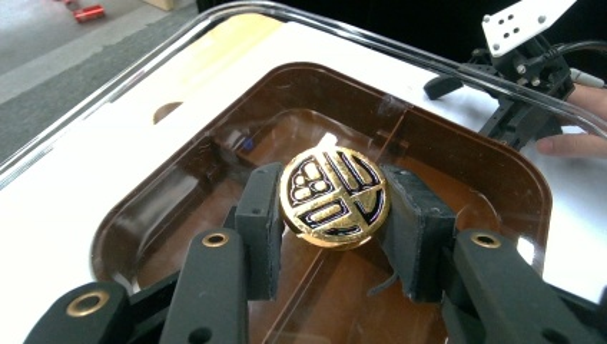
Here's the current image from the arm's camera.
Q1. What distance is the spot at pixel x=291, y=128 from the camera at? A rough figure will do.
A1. 33 cm from the camera.

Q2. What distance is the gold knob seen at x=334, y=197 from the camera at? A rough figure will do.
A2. 9 cm from the camera.

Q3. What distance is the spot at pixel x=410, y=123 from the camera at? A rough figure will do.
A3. 29 cm from the camera.

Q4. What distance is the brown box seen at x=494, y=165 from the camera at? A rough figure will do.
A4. 27 cm from the camera.

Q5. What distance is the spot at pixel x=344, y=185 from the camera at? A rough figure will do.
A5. 9 cm from the camera.

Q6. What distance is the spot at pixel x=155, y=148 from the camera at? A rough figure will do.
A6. 31 cm from the camera.

